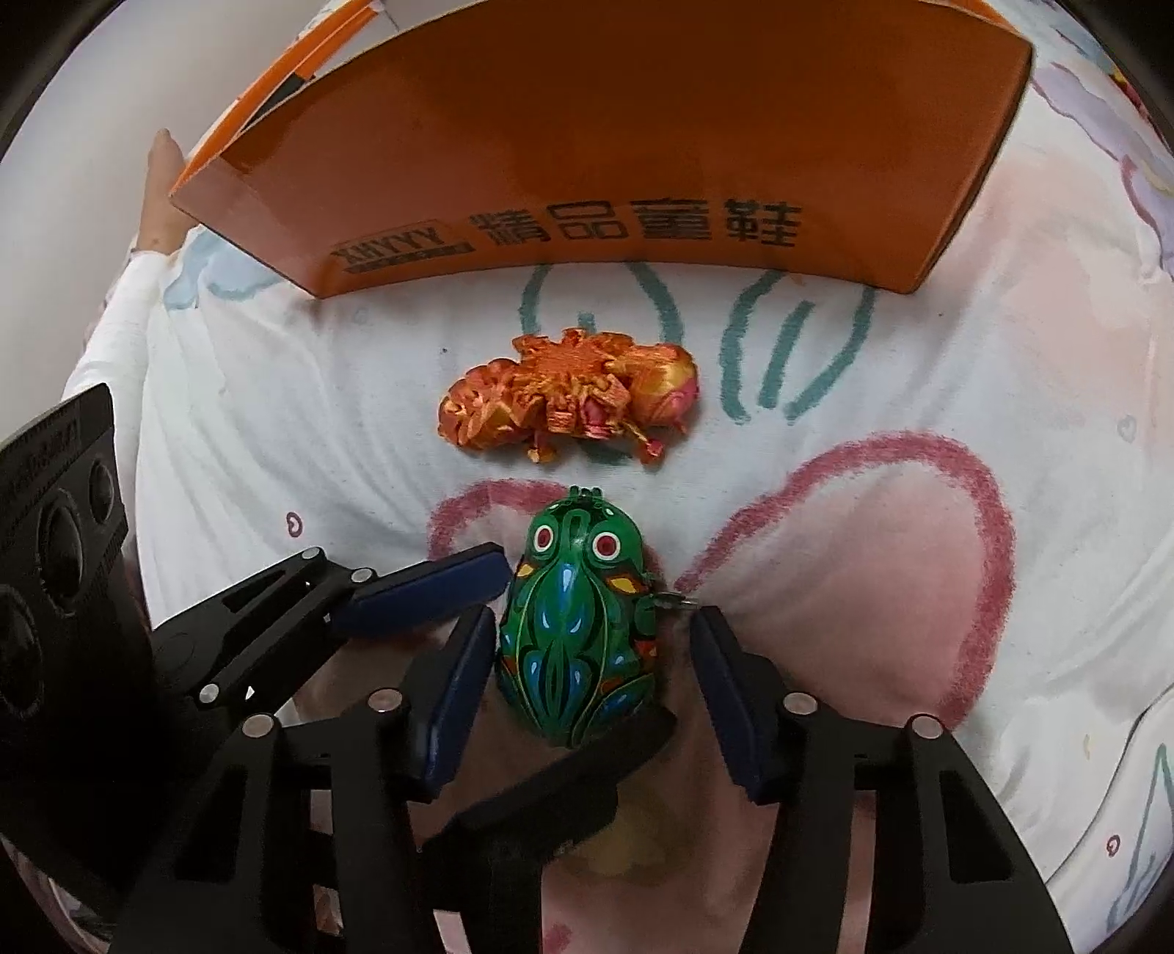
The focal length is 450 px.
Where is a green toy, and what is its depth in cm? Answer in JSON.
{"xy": [577, 643], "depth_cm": 9.7}
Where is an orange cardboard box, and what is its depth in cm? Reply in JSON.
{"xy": [817, 137], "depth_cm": 5.7}
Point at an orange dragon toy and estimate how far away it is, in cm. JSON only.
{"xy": [605, 385], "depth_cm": 9.5}
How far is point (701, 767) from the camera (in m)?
0.102
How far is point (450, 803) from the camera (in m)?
0.122
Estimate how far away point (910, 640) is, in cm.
8.4
